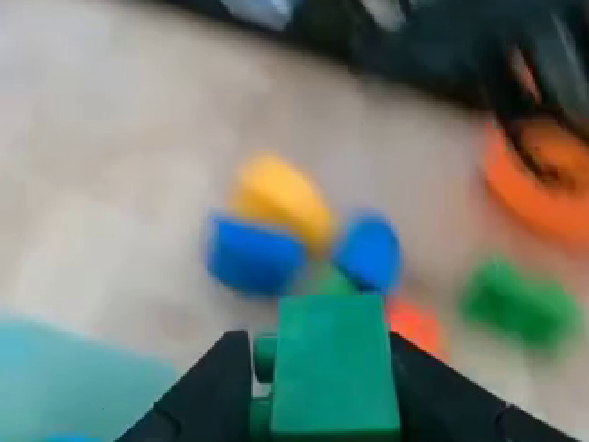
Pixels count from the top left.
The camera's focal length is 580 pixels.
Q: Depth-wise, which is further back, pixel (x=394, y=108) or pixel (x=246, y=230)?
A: pixel (x=394, y=108)
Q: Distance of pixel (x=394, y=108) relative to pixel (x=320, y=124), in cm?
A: 8.0 centimeters
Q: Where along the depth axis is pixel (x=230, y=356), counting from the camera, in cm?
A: 9.2 centimeters
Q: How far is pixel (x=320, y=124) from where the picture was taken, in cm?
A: 44.5 centimeters
